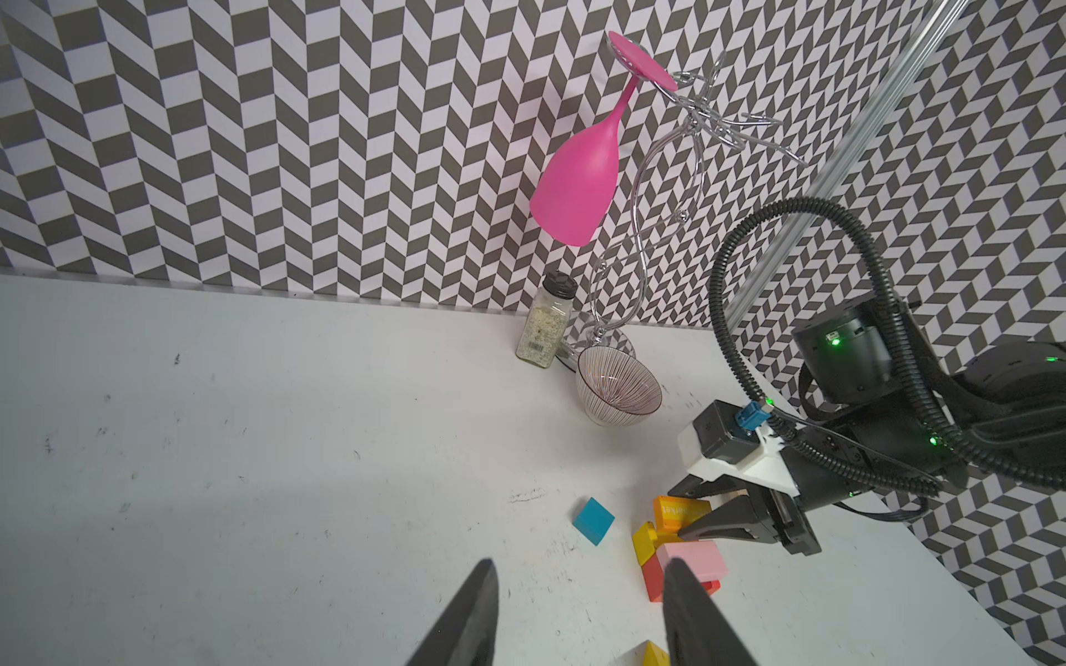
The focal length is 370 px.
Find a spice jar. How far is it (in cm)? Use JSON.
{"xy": [544, 326], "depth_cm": 47.4}
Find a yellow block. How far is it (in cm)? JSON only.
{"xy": [643, 539], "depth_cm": 35.7}
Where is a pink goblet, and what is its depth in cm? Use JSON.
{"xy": [576, 185], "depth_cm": 39.0}
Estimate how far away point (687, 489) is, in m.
0.35
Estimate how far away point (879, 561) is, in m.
0.50
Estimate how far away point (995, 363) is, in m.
0.24
